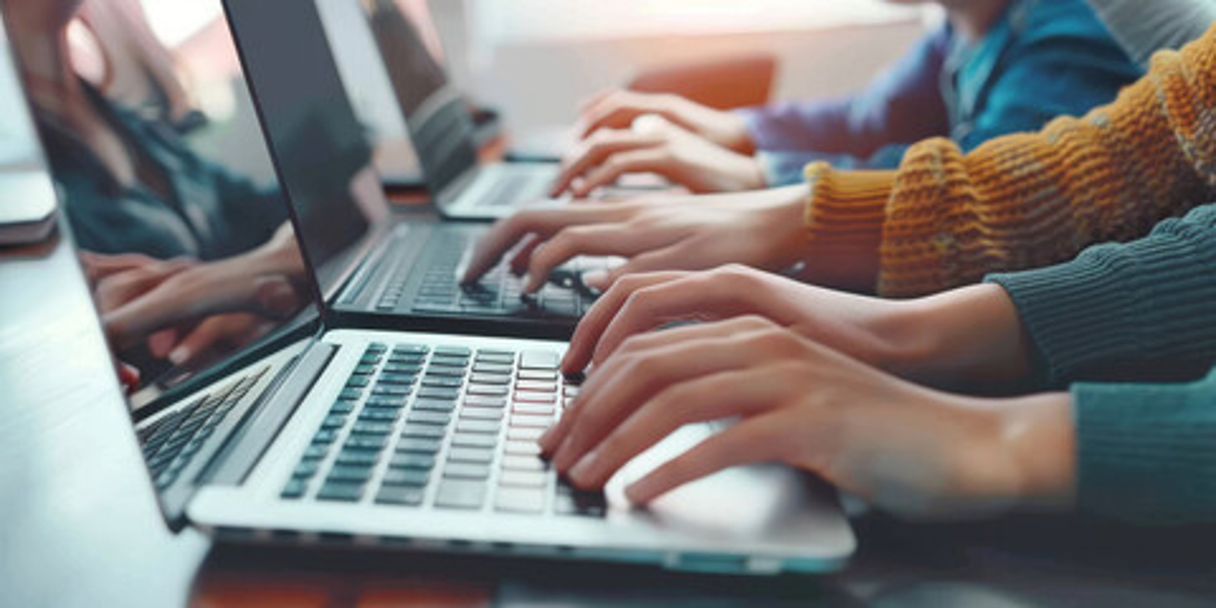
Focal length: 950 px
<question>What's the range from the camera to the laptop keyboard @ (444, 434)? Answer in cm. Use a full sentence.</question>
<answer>In this image, the depth of the laptop keyboard @ (444, 434) is roughly 40.4 cm.</answer>
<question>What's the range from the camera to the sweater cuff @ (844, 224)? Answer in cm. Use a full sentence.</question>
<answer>In this image, the depth of the sweater cuff @ (844, 224) is roughly 58.2 cm.</answer>
